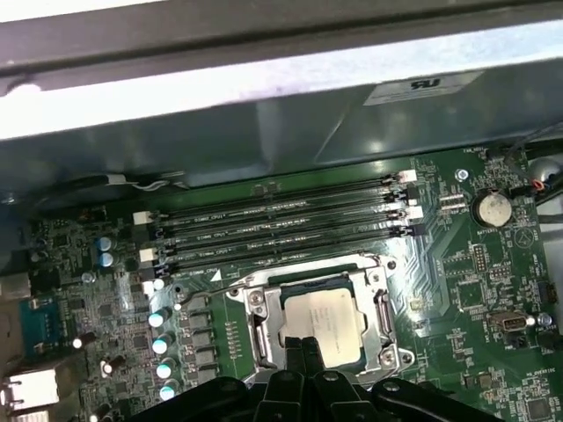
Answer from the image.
Prompt: Tell me the distance between the camera and the cpu cover seen at [383, 309]. (in centimetres) Round it. Leave out the unit.
Response: 20

Prompt: Checking: how far is pixel [128, 232] from my camera right now? (in centimetres) Round it. Leave out the unit.
Response: 20

Prompt: Guess how far pixel [349, 351] is from the lens. (in centimetres) Round it. Leave out the unit.
Response: 20

Prompt: How far from the camera would you say pixel [468, 205] is? (in centimetres) Round it. Leave out the unit.
Response: 21

Prompt: Quick one: depth of pixel [548, 169]? (in centimetres) Round it. Leave out the unit.
Response: 23

Prompt: Find the depth of pixel [192, 325]. (in centimetres) Round it. Leave out the unit.
Response: 19

Prompt: Please tell me the depth of pixel [447, 112] as seen from the camera. (in centimetres) Round it. Leave out the unit.
Response: 13

